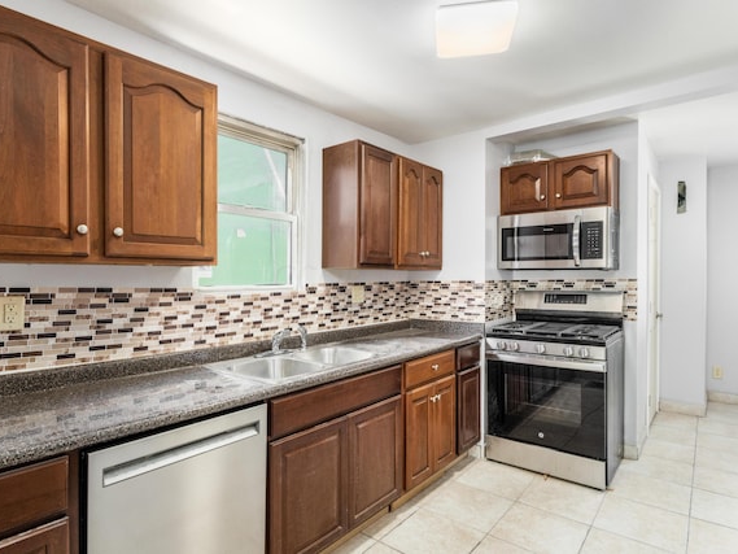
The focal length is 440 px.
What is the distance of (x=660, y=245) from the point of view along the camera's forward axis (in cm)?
426

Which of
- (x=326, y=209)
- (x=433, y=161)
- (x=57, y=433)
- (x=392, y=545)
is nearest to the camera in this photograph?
(x=57, y=433)

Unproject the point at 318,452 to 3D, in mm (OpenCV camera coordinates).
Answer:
(-224, 770, 1939)

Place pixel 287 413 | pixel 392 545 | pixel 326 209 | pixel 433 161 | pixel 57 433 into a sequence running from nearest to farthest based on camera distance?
pixel 57 433 < pixel 287 413 < pixel 392 545 < pixel 326 209 < pixel 433 161

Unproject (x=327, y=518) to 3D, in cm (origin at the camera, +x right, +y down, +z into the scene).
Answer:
(-19, 109, 199)

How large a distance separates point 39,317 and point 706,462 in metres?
4.10

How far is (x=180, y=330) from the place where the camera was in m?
2.12

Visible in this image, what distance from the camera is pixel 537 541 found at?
2248mm

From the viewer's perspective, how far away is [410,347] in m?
2.70

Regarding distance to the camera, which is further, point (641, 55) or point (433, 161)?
point (433, 161)

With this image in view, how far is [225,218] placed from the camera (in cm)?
243

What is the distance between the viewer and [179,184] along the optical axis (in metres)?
1.75

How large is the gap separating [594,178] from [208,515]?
3.03 meters

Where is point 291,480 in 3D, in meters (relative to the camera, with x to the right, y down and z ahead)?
(-0.32, 0.84, 1.81)

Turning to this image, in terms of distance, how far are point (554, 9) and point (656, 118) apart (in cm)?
185

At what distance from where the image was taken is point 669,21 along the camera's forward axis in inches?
77.6

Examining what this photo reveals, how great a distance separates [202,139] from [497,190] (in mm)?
2397

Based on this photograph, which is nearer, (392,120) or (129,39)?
(129,39)

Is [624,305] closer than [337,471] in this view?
No

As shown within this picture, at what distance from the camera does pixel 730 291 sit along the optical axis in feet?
14.6

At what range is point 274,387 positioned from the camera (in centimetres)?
175

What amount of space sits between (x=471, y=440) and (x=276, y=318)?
163cm

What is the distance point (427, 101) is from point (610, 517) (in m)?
2.65
